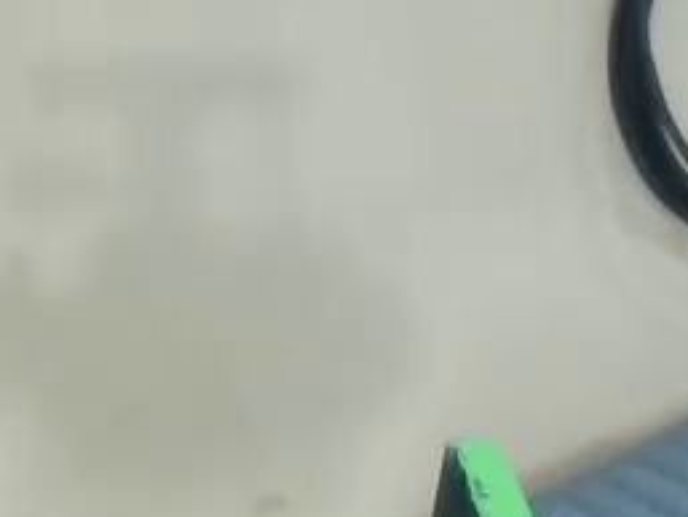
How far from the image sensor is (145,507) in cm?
32.9

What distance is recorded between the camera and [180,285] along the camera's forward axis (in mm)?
325

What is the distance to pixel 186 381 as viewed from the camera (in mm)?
329

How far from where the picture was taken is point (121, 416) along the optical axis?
32.5 cm

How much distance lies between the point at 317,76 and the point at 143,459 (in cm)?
14.4

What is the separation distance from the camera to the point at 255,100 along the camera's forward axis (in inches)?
12.82

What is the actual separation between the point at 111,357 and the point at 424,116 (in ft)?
0.45

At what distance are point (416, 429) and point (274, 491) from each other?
5.6 cm

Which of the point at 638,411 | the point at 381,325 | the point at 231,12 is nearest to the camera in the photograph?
the point at 231,12

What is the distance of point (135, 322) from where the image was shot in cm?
32.3

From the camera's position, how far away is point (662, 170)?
0.36 metres

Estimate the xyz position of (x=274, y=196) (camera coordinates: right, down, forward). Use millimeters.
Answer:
(-24, -21, 330)

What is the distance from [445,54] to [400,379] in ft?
0.38

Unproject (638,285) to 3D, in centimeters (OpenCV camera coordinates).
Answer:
(11.4, 1.1, 36.7)

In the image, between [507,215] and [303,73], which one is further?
[507,215]

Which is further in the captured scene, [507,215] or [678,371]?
[678,371]

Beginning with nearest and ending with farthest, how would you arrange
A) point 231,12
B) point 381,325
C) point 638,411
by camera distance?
point 231,12
point 381,325
point 638,411

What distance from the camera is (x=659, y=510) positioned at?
317mm

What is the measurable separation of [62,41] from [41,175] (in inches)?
1.77

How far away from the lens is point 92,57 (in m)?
0.31

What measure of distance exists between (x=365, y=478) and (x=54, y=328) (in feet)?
0.40

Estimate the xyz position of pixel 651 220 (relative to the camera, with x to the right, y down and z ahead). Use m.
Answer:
(0.119, -0.014, 0.366)

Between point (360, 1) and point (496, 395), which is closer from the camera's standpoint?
point (360, 1)
